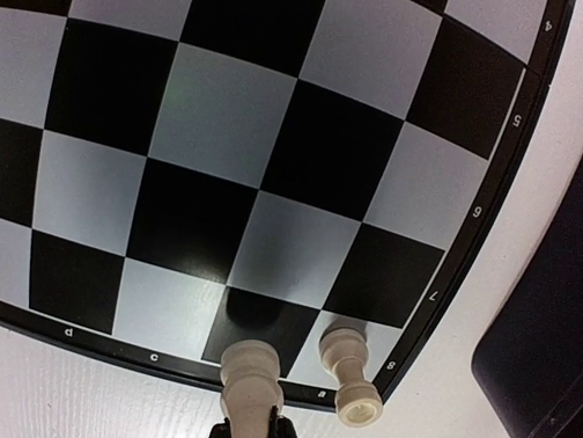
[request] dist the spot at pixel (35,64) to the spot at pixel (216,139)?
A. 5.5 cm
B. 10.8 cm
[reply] A. 5.5 cm
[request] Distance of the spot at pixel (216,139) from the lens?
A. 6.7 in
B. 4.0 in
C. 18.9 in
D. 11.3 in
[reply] B. 4.0 in
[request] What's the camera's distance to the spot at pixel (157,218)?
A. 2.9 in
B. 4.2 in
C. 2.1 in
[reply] B. 4.2 in
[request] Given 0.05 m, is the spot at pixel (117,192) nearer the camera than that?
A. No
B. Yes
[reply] A. No
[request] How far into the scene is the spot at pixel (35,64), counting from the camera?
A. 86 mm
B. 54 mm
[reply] A. 86 mm
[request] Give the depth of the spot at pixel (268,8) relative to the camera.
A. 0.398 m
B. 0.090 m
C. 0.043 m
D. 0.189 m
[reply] B. 0.090 m
